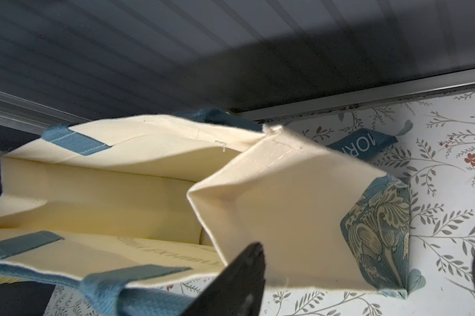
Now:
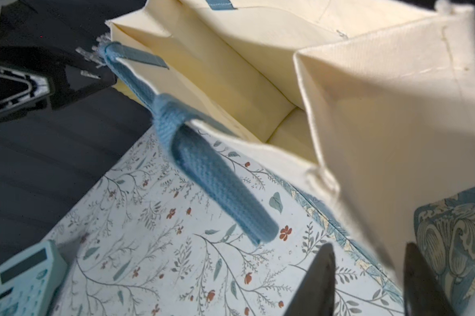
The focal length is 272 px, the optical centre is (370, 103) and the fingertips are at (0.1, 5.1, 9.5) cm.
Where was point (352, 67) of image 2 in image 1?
[233, 179]
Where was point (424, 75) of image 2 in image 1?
[282, 158]
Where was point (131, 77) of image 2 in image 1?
[35, 274]
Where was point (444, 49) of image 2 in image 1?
[282, 145]
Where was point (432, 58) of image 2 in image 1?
[279, 151]
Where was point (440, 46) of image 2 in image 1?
[279, 145]
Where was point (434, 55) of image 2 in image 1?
[279, 149]
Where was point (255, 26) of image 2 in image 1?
[140, 150]
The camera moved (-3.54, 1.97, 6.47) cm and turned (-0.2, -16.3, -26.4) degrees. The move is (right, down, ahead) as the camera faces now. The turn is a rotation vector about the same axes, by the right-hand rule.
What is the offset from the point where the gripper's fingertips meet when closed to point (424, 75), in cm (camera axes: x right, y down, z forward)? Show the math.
Same point in image 1: (282, 158)
Lens distortion: small
Without the rotation = (282, 158) rotated by (0.2, 16.3, 26.4) degrees = (346, 129)
Disparity in x = 346 - 424 = -78 px
Pixels from centre = 346 - 370 = -24 px
Depth = (focal length * move right - pixels from centre * move ahead) / disparity = (272 * (-3.54) - (-24) * 6.47) / (-78) = (-962.88 - (-155.28)) / (-78) = -807.6 / (-78) = 10.4 cm
Right of the camera = (x - centre x) * depth / focal length = (424 - 370) * 10.4 / 272 = 2.1 cm
Down from the camera = (y - centre y) * depth / focal length = (75 - 103) * 10.4 / 272 = -1.1 cm
From the fingertips = (right, down, depth) - fingertips = (2.1, -1.1, 10.4) - (0.1, 5.1, 9.5) = (2.0, -6.2, 0.9) cm
Is that point where the fingertips would close? no
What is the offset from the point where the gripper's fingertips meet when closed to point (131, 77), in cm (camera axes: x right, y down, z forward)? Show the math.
Same point in image 1: (35, 274)
Lens distortion: small, but non-square pixels can throw off triangulation
Estimated depth ~ 19.5 cm
Right of the camera ~ -17.2 cm
Down from the camera ~ -1.7 cm
From the fingertips = (right, down, depth) - fingertips = (-17.2, -1.7, 19.5) - (0.1, 5.1, 9.5) = (-17.3, -6.8, 10.0) cm
Is that point where the fingertips would close? no
